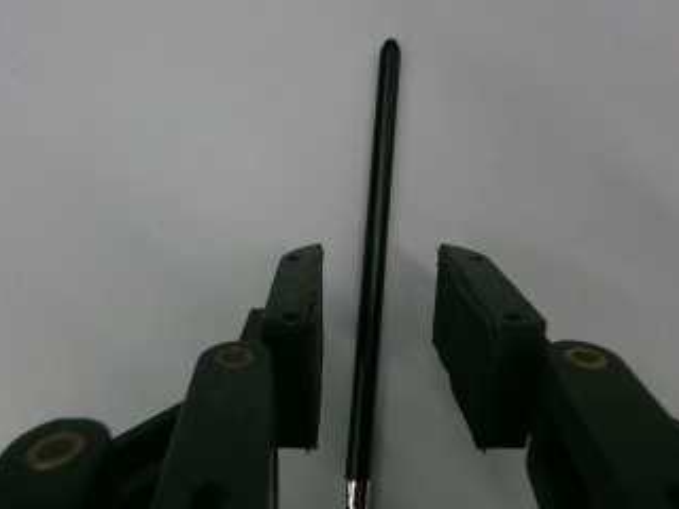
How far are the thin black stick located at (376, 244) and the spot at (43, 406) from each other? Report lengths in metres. 0.096 metres.
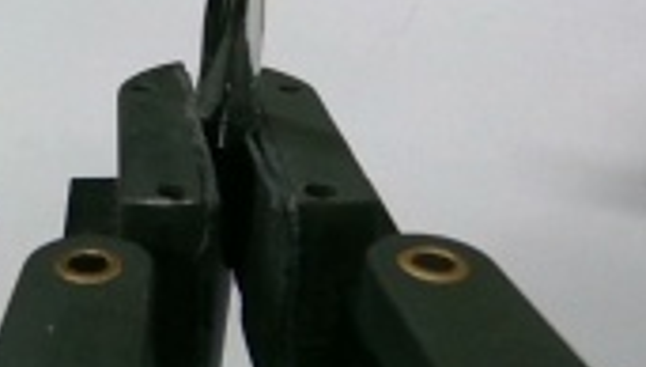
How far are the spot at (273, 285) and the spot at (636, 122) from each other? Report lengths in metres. 0.250 metres.
